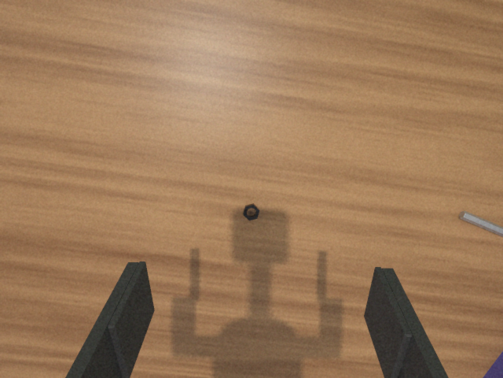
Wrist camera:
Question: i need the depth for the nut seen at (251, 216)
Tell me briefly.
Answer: 219 mm.

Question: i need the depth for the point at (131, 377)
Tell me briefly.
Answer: 233 mm.

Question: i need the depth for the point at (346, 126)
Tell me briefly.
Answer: 218 mm.

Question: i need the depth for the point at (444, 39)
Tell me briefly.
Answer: 214 mm.

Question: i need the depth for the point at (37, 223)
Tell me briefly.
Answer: 215 mm.

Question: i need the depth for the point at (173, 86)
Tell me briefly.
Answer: 208 mm.

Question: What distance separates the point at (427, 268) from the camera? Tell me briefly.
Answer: About 235 mm.

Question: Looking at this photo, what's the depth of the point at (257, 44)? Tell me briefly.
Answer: Approximately 208 mm.

